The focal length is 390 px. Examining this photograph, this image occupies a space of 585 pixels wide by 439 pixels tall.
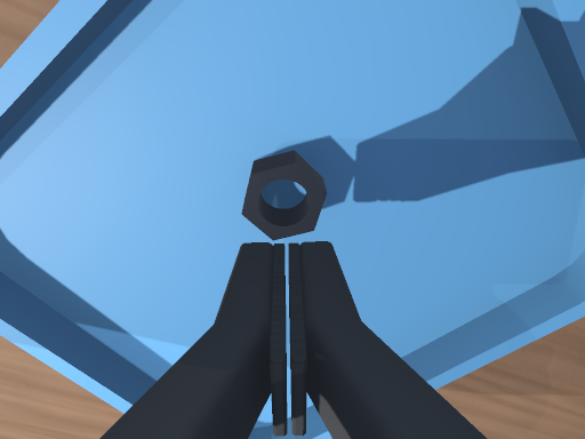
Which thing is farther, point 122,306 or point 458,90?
point 122,306

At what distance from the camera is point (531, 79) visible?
9.4 cm

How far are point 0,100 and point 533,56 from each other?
0.392 ft

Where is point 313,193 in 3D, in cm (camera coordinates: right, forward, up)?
(0.5, 9.5, 0.6)

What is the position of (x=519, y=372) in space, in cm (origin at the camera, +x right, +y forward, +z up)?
(8.6, 14.6, -5.8)

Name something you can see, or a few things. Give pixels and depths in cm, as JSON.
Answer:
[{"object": "tray", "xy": [337, 85], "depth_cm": 9.3}, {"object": "nut", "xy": [288, 216], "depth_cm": 10.4}]

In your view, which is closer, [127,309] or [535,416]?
[127,309]

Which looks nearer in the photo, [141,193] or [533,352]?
[141,193]

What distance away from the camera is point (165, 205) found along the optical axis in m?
0.107

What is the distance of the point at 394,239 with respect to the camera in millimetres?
114

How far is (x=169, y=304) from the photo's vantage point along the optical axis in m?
0.123

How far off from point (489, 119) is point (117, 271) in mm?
113

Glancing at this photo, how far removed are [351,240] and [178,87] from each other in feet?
0.205

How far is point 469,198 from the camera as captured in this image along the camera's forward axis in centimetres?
10.8

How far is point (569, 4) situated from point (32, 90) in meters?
0.112

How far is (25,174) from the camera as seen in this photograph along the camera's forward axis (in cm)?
10.2

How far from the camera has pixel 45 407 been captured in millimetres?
149

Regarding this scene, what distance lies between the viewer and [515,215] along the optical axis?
111mm
